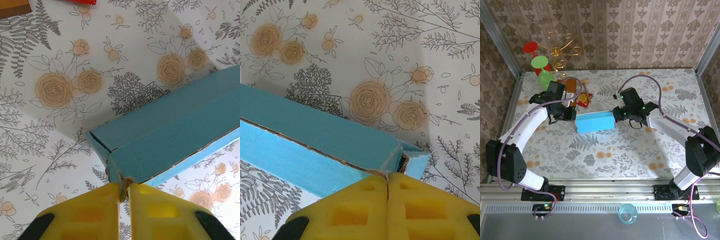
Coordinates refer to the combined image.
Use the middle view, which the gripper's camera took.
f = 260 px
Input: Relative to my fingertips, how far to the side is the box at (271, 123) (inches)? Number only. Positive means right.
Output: -2.0
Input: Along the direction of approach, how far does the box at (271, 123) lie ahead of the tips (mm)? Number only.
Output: 26
